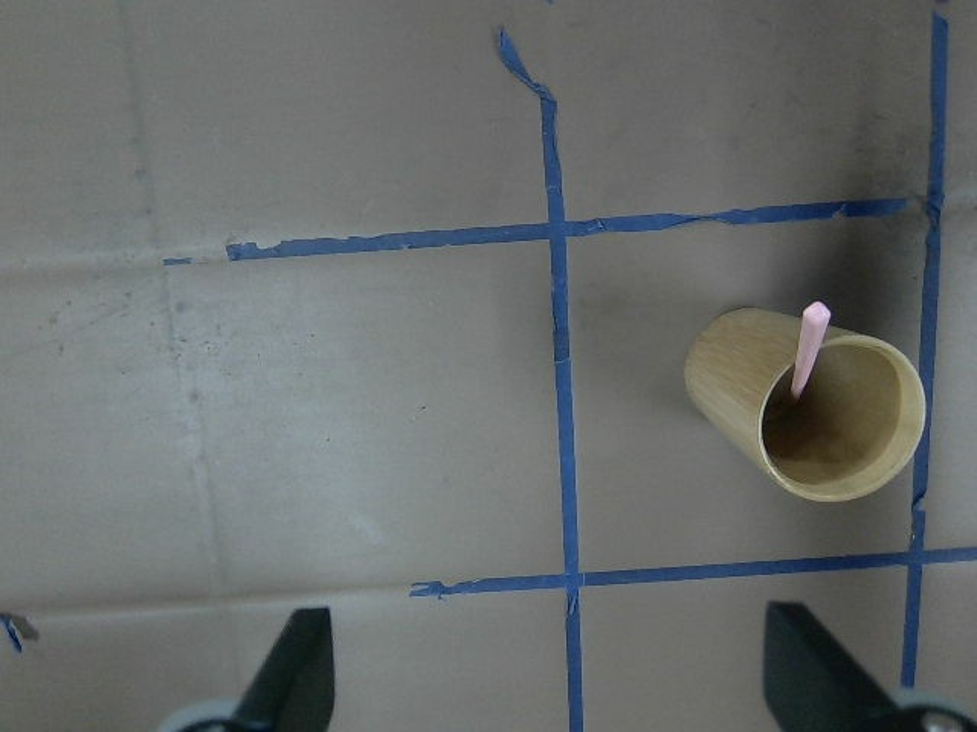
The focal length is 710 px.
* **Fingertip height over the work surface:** 30.6 centimeters
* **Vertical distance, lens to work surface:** 45.1 centimeters
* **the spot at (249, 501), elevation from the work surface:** 0.0 centimeters
